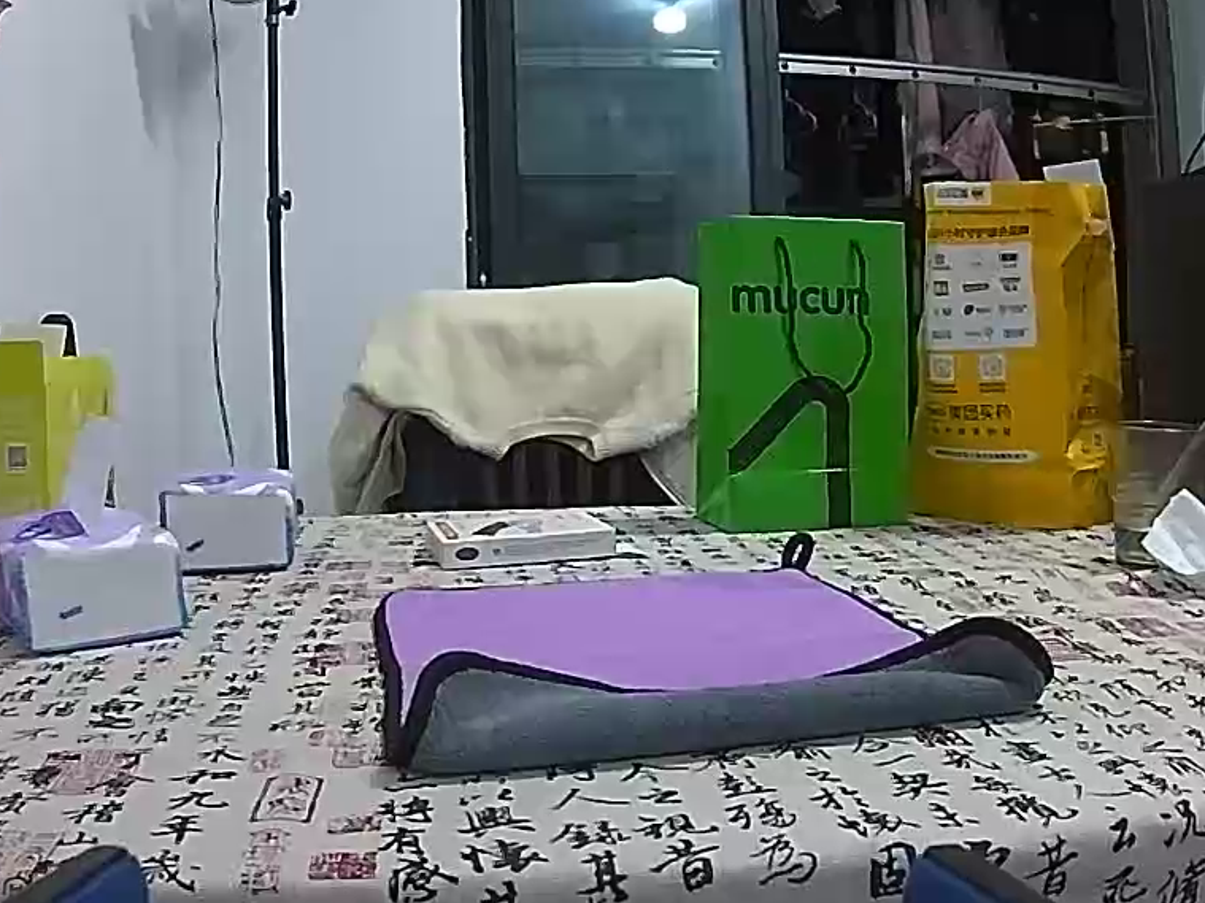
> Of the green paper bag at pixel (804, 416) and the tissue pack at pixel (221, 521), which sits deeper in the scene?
green paper bag
